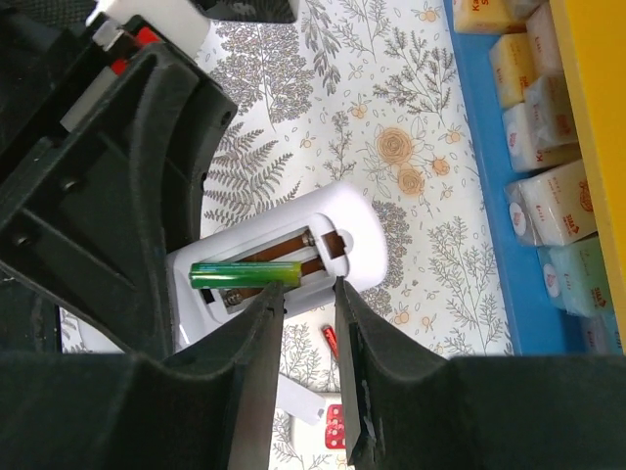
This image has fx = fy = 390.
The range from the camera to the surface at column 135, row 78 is 12.6 centimeters.
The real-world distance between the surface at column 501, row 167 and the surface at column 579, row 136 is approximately 12.1 centimeters.
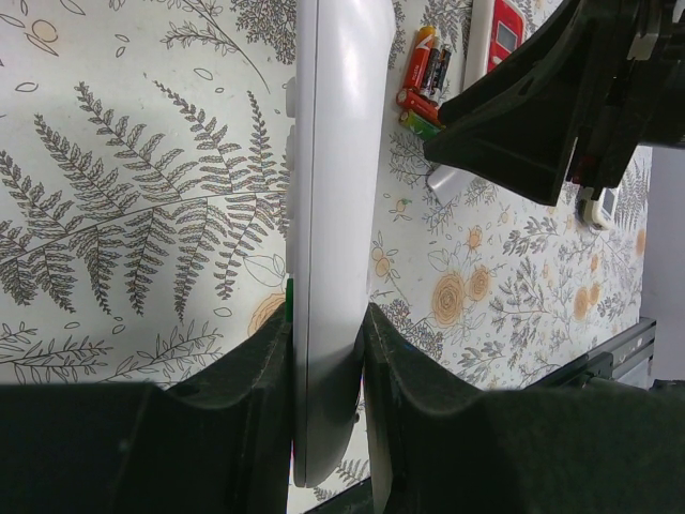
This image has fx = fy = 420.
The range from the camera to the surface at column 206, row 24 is 18.4 centimeters.
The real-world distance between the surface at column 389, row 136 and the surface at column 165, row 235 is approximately 14.9 centimeters.
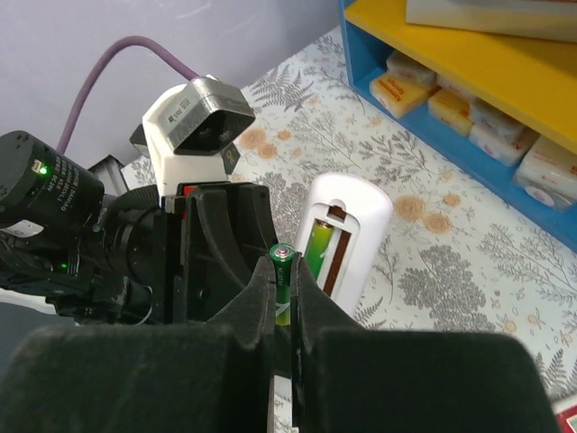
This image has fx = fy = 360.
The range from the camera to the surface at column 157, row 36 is 54.5 centimeters.
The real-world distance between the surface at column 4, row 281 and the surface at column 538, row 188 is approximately 52.8 centimeters.
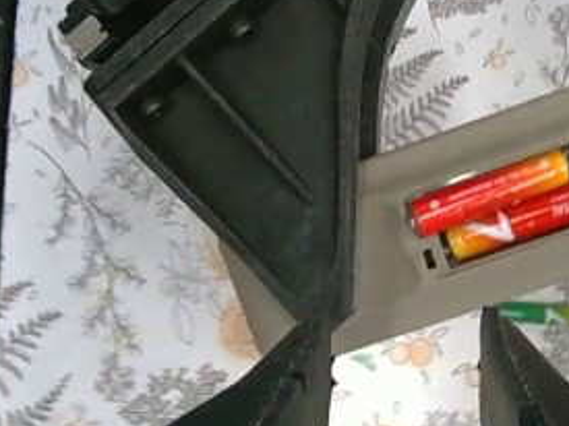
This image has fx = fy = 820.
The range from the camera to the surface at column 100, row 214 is 40.4 centimeters.
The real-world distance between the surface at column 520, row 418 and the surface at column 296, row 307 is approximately 12.3 centimeters.
